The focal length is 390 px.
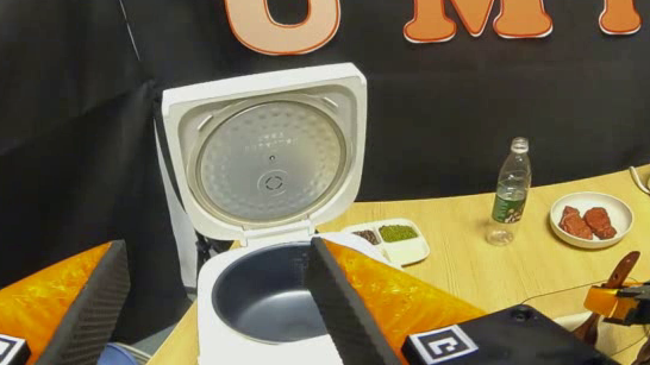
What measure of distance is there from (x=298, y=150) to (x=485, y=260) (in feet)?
1.39

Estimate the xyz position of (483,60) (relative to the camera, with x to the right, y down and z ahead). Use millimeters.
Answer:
(363, -269, 747)

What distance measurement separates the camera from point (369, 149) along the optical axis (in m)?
0.91

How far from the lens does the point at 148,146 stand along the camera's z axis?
1048mm

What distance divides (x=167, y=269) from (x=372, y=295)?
1.33 m

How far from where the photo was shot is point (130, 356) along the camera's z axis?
113.1 centimetres

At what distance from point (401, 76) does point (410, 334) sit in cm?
78.7

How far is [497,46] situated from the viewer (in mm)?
727

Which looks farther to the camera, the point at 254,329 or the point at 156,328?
the point at 156,328

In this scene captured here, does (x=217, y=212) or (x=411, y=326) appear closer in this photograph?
(x=411, y=326)

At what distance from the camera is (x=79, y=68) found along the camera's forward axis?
70.1 centimetres

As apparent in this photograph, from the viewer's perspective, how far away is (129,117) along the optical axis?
0.93 metres

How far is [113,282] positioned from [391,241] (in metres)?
0.65

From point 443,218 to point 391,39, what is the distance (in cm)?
44.5

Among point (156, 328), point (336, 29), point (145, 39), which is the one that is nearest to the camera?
point (336, 29)

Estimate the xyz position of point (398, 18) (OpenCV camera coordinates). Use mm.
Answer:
(177, -382, 743)

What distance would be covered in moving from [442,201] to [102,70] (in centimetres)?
90.8

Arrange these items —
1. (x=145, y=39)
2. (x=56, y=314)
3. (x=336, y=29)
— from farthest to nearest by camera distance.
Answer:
(x=145, y=39) > (x=336, y=29) > (x=56, y=314)

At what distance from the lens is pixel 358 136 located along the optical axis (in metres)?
0.46

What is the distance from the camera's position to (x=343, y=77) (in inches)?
16.03

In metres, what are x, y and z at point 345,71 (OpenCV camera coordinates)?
(0.027, -0.138, 0.413)

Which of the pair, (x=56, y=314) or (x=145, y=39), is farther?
(x=145, y=39)

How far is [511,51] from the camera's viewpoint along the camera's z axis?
72.5 cm
